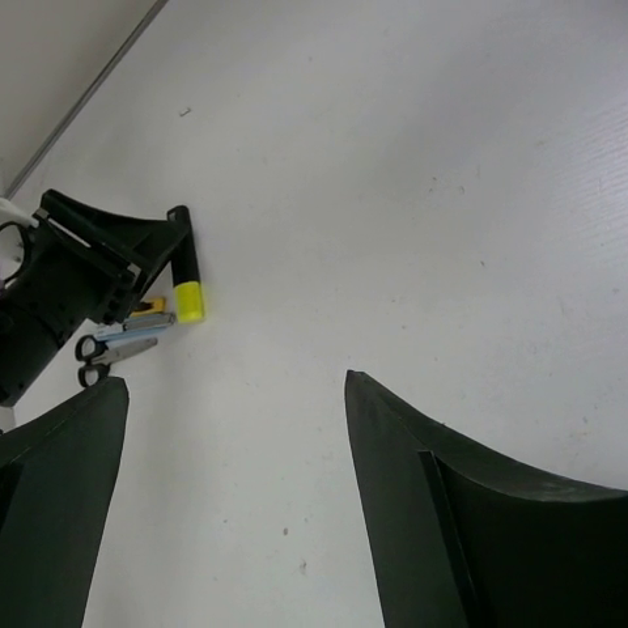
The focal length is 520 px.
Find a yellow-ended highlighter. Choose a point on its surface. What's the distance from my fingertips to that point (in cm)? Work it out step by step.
Where the fingertips would meet: pixel (235, 384), depth ≈ 14.9 cm
Yellow-ended highlighter: pixel (186, 264), depth ≈ 45.4 cm
Ahead = object depth − fingertip depth = 45.4 − 14.9 = 30.5 cm
Right of the fingertips ≈ -5.4 cm
Down from the fingertips ≈ -6.5 cm
Distance = √(ahead² + right² + down²) = √(30.5² + (-5.4)² + (-6.5)²) = 31.6 cm
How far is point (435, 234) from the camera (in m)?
0.30
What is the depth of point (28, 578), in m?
0.09
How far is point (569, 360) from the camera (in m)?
0.25
